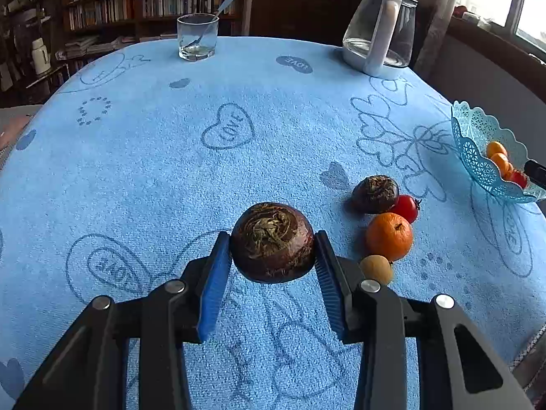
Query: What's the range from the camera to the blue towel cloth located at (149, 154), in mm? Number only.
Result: 232
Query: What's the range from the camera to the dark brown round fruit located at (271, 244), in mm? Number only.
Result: 103
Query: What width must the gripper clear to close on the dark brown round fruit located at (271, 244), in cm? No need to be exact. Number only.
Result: 4
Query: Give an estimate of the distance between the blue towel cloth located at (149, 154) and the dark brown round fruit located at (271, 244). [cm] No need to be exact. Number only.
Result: 18
